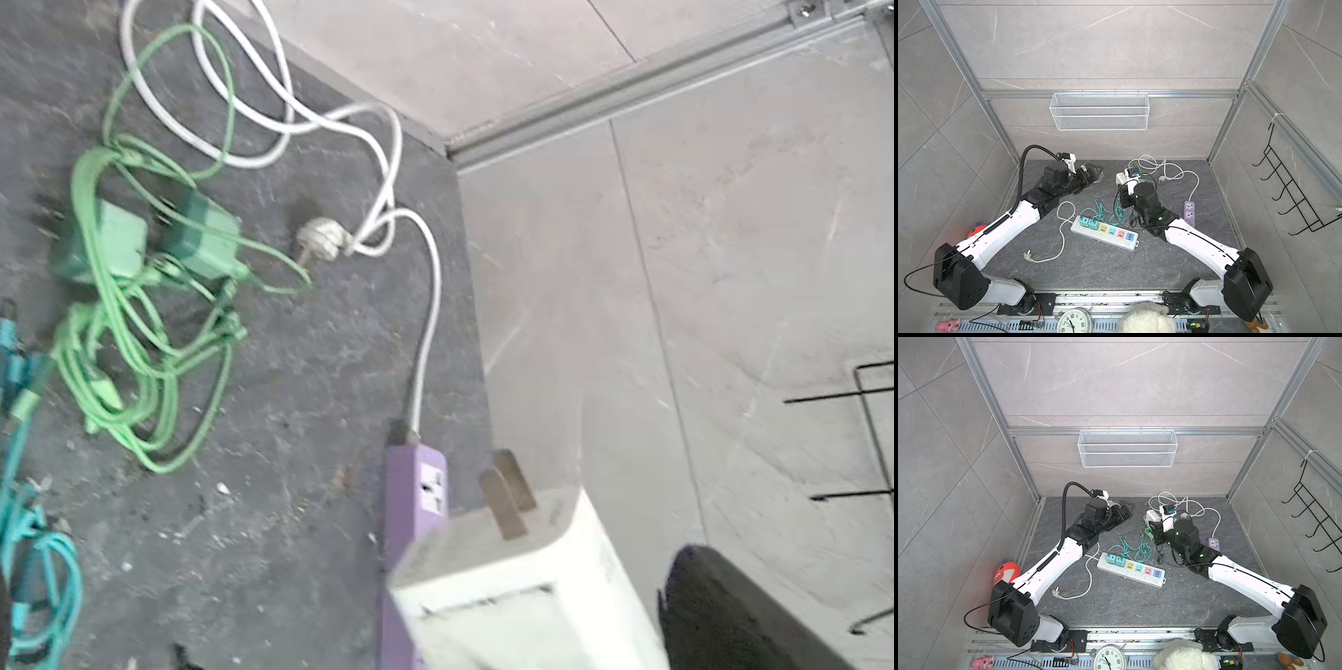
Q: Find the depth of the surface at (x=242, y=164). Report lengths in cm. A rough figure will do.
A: approx. 49 centimeters
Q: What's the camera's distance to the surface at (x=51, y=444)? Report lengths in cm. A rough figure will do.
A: approx. 34 centimeters
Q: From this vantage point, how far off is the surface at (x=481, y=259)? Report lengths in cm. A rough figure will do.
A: approx. 86 centimeters
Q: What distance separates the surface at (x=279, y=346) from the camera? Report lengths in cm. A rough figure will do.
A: approx. 50 centimeters
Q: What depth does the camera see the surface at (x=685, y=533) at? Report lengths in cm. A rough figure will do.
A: approx. 74 centimeters
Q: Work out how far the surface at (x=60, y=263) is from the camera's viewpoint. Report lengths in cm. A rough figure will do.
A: approx. 34 centimeters
